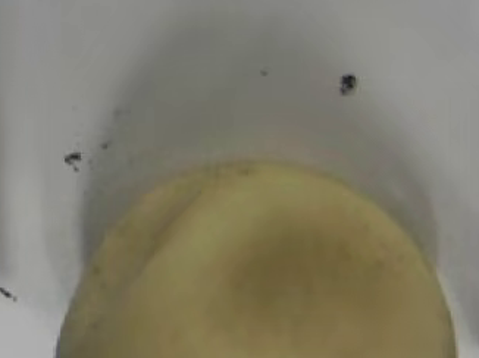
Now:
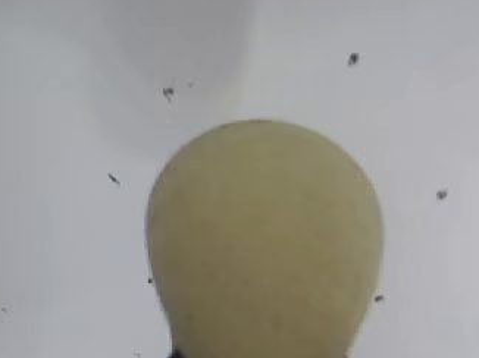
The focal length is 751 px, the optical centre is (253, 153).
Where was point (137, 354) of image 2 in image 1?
out of view
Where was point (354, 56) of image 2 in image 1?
[349, 74]
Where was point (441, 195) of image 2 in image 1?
out of view
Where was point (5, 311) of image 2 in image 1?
out of view
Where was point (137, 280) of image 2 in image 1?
out of view
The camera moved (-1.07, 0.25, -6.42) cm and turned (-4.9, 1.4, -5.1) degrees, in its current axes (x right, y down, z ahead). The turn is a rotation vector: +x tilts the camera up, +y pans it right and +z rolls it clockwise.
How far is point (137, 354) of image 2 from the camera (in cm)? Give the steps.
Match in image 1: out of view, so can't triangulate
Estimated depth ≈ 21.8 cm
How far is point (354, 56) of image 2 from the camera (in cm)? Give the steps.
Match in image 1: (349, 74)
Lens distortion: small
Without the rotation = (349, 74) rotated by (4.9, -1.4, 5.1) degrees = (341, 17)
Parallax in y = 17 - 56 = -39 px
Pixels from centre = 17 - 153 = -136 px
Depth = (focal length × move down - pixels from centre × move ahead) / parallax = (751 × 0.25 - (-136) × (-6.42)) / (-39) = (187.75 - 873.12) / (-39) = -685.37 / (-39) = 17.6 cm
